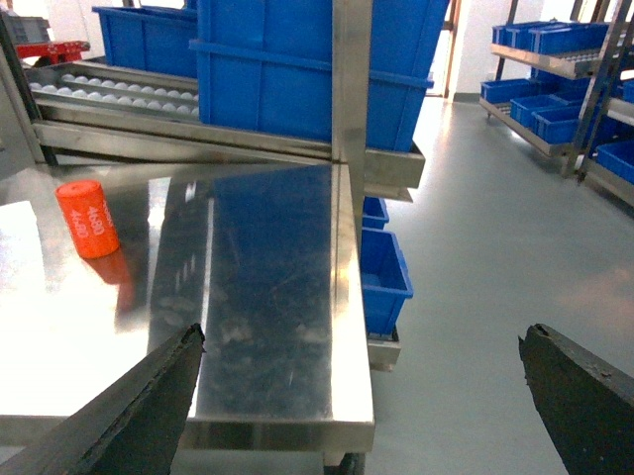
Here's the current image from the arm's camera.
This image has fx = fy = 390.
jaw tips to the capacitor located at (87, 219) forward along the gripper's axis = 13 inches
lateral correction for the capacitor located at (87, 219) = left
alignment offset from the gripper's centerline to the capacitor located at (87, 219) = 11 inches left, 5 inches down
